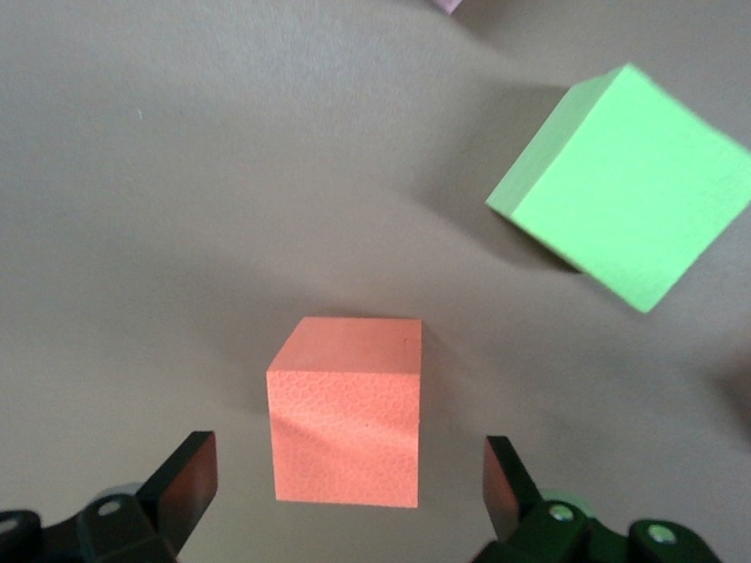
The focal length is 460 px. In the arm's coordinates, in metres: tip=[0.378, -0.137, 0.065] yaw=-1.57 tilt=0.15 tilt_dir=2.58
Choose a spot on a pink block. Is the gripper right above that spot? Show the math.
Pink block: pixel (343, 378)
Where the gripper would land: (355, 440)
Error right in the image ≈ -0.004 m
Error up in the image ≈ 0.026 m
Image right, in the arm's axes = (cos(yaw), sin(yaw)) = (cos(-1.57), sin(-1.57)) = (0.001, -1.000)
Image up, in the arm's axes = (-sin(yaw), cos(yaw)) = (1.000, 0.001)
Move = error right * image right + error up * image up = -0.004 * (0.001, -1.000) + 0.026 * (1.000, 0.001) = (0.026, 0.004) m
Goal = tip + move = (0.378, -0.137) + (0.026, 0.004) = (0.404, -0.133) m
Length of the move = sqrt(0.026^2 + 0.004^2) = 0.026 m
Lined up (within 0.02 m)? 0.026 >= 0.02, so no
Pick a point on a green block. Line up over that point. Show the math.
Green block: pixel (624, 182)
Where the gripper would land: (355, 440)
Error right in the image ≈ 0.091 m
Error up in the image ≈ 0.097 m
Image right, in the arm's axes = (cos(yaw), sin(yaw)) = (cos(-1.57), sin(-1.57)) = (0.001, -1.000)
Image up, in the arm's axes = (-sin(yaw), cos(yaw)) = (1.000, 0.001)
Move = error right * image right + error up * image up = 0.091 * (0.001, -1.000) + 0.097 * (1.000, 0.001) = (0.097, -0.091) m
Goal = tip + move = (0.378, -0.137) + (0.097, -0.091) = (0.475, -0.228) m
Length of the move = sqrt(0.097^2 + (-0.091)^2) = 0.133 m
Lined up already (within 0.02 m)? 0.133 >= 0.02, so no
